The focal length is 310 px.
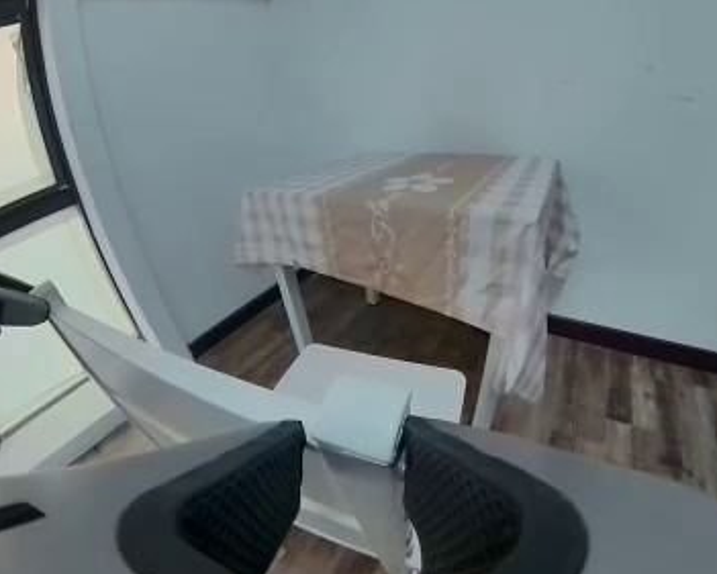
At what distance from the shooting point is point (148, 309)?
1081mm

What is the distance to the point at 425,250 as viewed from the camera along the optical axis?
2.007ft

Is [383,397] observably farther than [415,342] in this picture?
No

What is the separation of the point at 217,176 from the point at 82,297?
84.4cm

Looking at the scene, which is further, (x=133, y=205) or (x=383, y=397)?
(x=133, y=205)

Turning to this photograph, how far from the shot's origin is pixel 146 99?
2.930ft

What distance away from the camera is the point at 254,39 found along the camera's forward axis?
46.58 inches

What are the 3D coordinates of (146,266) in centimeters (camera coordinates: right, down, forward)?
(-81.9, -7.1, 104.5)

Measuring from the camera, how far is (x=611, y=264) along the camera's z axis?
0.962 m

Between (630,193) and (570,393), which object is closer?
(630,193)

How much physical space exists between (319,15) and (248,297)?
141.1 centimetres

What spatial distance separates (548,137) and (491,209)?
2.166ft

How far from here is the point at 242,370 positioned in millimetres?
1289

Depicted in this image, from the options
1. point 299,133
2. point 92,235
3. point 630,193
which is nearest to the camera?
point 630,193

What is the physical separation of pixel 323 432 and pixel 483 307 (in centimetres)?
55.6

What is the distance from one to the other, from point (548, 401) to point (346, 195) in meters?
0.988

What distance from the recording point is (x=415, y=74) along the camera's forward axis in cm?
102.7

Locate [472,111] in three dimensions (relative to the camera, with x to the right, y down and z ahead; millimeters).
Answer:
(421, -634, 989)

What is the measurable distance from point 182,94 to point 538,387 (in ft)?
5.009

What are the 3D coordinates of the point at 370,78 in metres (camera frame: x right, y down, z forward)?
(0.056, -0.868, 1.129)

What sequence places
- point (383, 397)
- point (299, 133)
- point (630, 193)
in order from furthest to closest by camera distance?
1. point (299, 133)
2. point (630, 193)
3. point (383, 397)

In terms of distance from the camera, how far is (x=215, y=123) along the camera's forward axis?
1161mm

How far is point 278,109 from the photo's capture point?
1.411m
